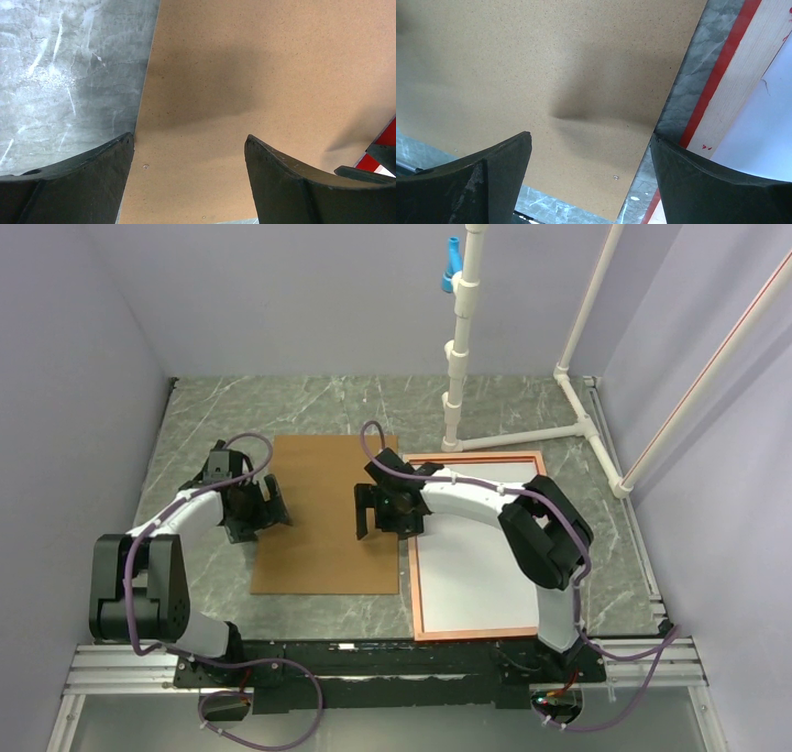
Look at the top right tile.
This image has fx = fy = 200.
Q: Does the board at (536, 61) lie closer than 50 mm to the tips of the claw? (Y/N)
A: N.
